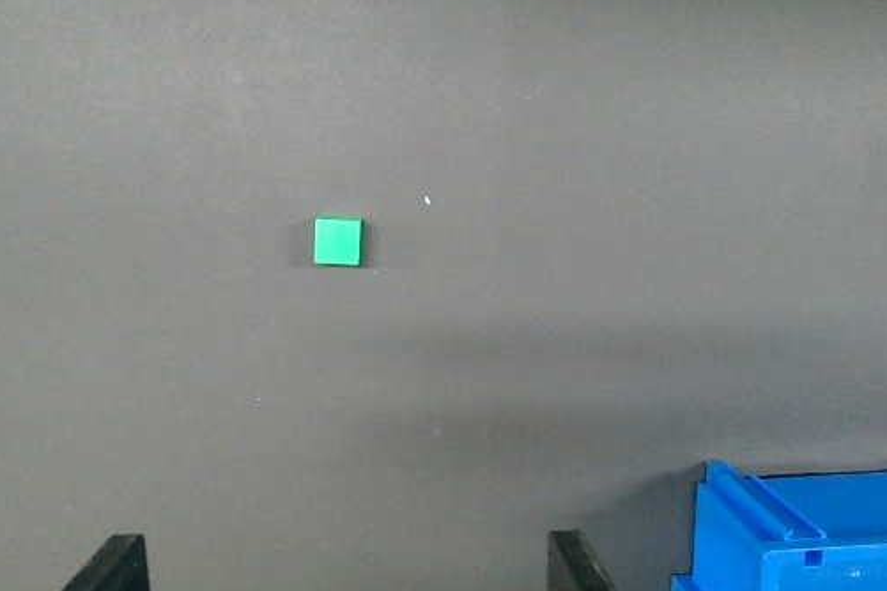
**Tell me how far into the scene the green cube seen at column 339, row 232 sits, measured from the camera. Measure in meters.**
0.551 m

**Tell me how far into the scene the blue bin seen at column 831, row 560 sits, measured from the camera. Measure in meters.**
0.489 m

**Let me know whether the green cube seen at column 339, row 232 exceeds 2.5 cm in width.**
Yes

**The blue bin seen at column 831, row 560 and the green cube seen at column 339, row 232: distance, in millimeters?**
437 mm

